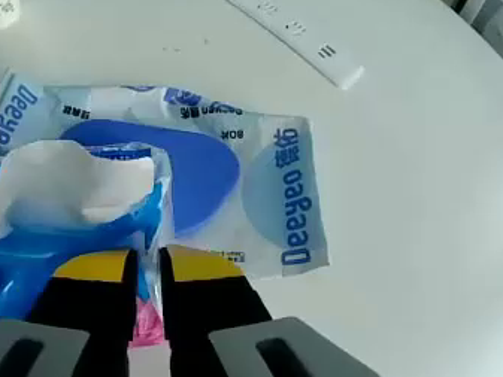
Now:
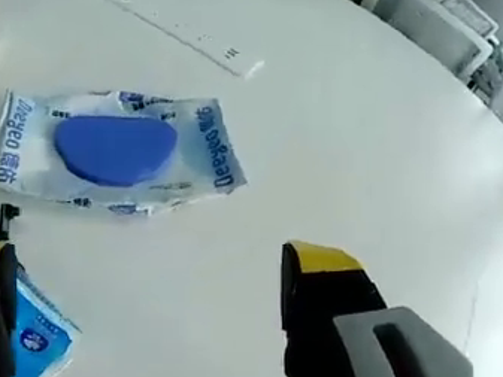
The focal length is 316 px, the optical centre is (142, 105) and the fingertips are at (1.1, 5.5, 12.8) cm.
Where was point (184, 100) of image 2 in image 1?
[259, 114]
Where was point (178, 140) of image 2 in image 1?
[241, 177]
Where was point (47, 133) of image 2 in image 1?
[50, 138]
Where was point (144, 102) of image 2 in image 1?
[199, 107]
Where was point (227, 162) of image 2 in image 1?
[307, 226]
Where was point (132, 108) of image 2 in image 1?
[180, 114]
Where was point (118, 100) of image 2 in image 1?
[163, 101]
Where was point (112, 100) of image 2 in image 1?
[154, 100]
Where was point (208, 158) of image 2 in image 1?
[280, 214]
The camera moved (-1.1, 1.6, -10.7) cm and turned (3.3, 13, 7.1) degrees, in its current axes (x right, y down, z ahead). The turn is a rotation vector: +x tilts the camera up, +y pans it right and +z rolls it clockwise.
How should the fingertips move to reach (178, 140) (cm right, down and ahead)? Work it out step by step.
Match in image 1: (241, 177)
Lens distortion: small
Corrected for the turn = (241, 177) rotated by (-3.3, -13, -7.1) degrees = (176, 185)
Parallax in y = 185 - 140 = 45 px
Pixels from centre = 185 - 105 = 80 px
Depth = (focal length × move down - pixels from centre × move ahead) / parallax = (316 × 1.6 - 80 × (-10.7)) / 45 = (505.6 - (-856)) / 45 = 1361.6 / 45 = 30.3 cm
Right of the camera = (x - centre x) × depth / focal length = (178 - 142) × 30.3 / 316 = 3.5 cm
Down from the camera = (y - centre y) × depth / focal length = (140 - 105) × 30.3 / 316 = 3.4 cm
From the fingertips = (right, down, depth) - fingertips = (3.5, 3.4, 30.3) - (1.1, 5.5, 12.8) = (2.4, -2.1, 17.5) cm
Between the fingers? no
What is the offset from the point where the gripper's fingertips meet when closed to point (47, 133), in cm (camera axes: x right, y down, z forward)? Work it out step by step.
Match in image 1: (50, 138)
Lens distortion: small
Corrected for the turn = (50, 138) rotated by (-3.3, -13, -7.1) degrees = (-29, 178)
Parallax in x = -29 - 47 = -76 px
Pixels from centre = -29 - 142 = -171 px
Depth = (focal length × move right - pixels from centre × move ahead) / parallax = (316 × (-1.1) - (-171) × (-10.7)) / (-76) = (-347.6 - 1829.7) / (-76) = -2177.3 / (-76) = 28.6 cm
Right of the camera ≈ -8.9 cm
Down from the camera ≈ 2.7 cm
From the fingertips = (right, down, depth) - fingertips = (-8.9, 2.7, 28.6) - (1.1, 5.5, 12.8) = (-10.0, -2.8, 15.8) cm
Between the fingers? no
